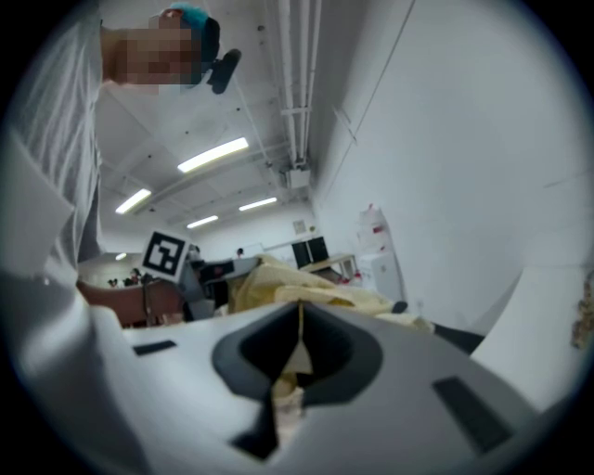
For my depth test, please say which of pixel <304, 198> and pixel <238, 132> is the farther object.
pixel <304, 198>
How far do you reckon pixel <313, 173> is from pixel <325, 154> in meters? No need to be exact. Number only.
1.5
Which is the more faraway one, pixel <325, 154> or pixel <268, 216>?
pixel <268, 216>
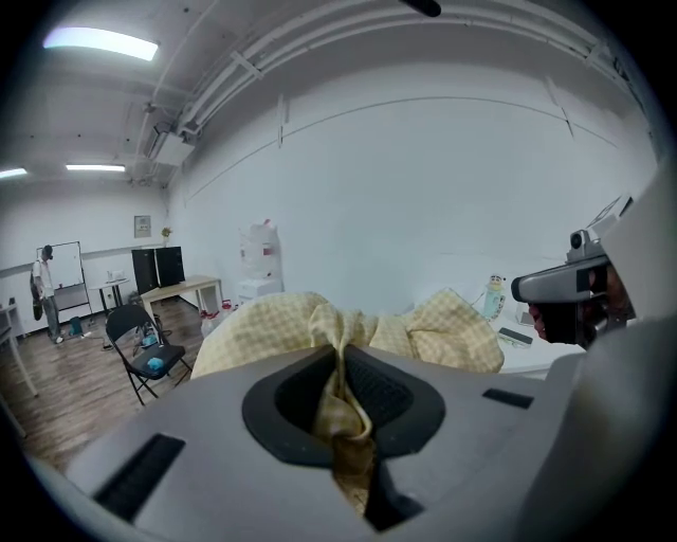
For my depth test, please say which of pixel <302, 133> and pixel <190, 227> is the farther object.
pixel <190, 227>
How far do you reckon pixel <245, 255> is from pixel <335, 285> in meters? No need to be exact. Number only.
0.8
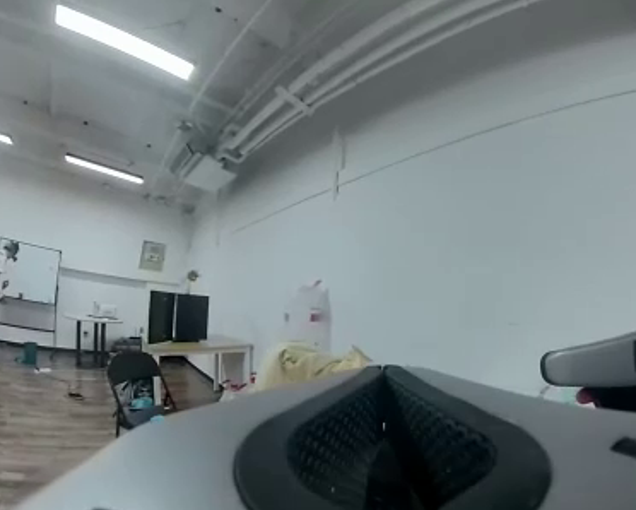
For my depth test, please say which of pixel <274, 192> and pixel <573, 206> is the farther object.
pixel <274, 192>
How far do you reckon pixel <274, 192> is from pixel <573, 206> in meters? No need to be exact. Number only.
2.8
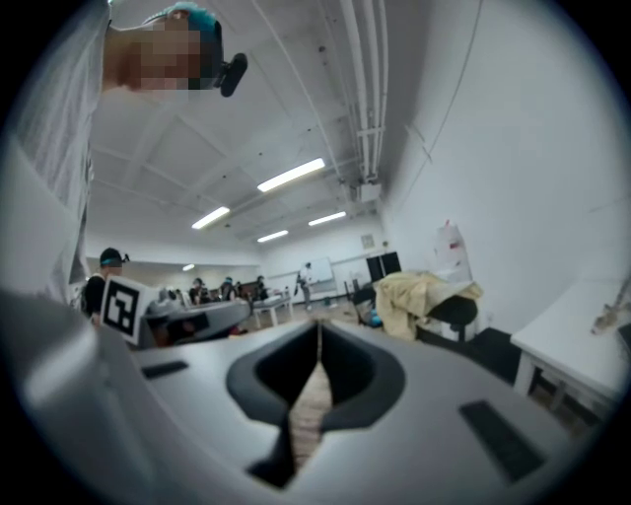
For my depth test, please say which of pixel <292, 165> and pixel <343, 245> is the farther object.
pixel <343, 245>
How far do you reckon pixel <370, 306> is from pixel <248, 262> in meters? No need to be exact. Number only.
4.9
